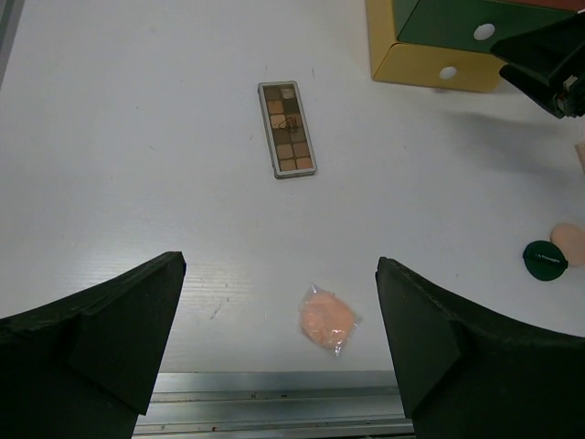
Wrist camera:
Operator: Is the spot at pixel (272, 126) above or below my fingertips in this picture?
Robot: above
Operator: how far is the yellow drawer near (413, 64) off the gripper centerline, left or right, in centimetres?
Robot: 15.9 cm to the right
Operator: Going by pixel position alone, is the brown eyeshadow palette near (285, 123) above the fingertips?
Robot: yes
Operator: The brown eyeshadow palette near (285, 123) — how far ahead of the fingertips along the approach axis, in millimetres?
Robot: roughly 302 mm
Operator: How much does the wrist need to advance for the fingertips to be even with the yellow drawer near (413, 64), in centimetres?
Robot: roughly 36.9 cm
